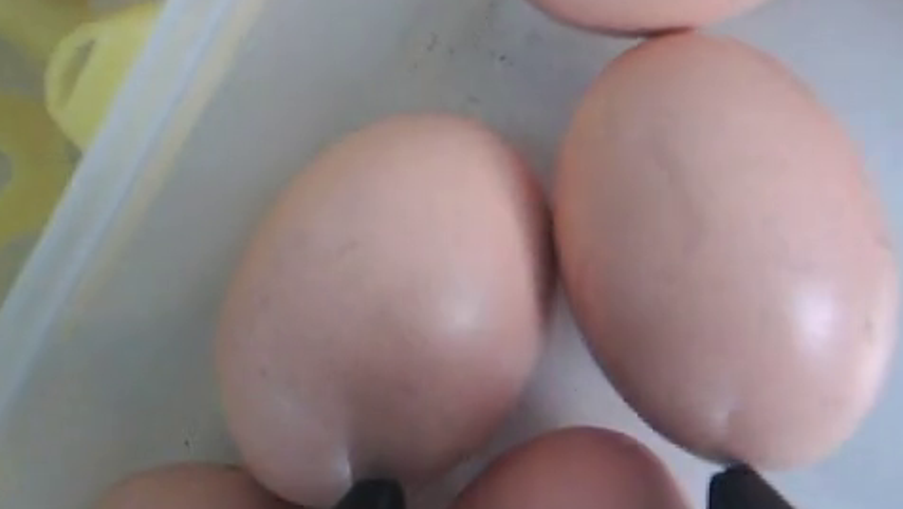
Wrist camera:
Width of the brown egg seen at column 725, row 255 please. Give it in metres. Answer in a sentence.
The width across the brown egg seen at column 725, row 255 works out to 0.04 m.

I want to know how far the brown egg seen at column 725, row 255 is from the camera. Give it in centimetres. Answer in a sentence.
In this image, the depth of the brown egg seen at column 725, row 255 is roughly 10 cm.

